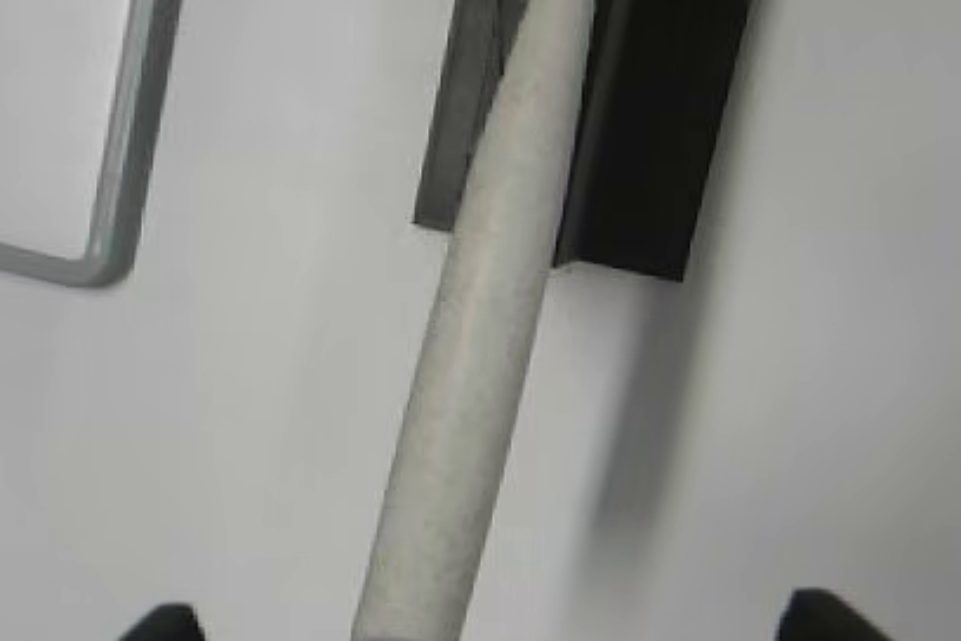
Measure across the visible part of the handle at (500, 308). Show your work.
Physical size ≈ 1.7 cm
Endpoints: (438, 293), (536, 317)
Apparent size = √((536 − 438)² + (317 − 293)²) = 101 px
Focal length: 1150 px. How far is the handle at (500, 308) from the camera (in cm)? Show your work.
Distance from the camera = focal length × physical size / apparent size = 1150 × 1.7 / 101 = 19.4 cm
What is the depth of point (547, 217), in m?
0.19
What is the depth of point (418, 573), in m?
0.19
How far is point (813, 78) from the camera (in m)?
0.31
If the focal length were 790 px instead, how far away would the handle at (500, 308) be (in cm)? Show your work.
Distance from the camera = focal length × physical size / apparent size = 790 × 1.7 / 101 = 13.3 cm
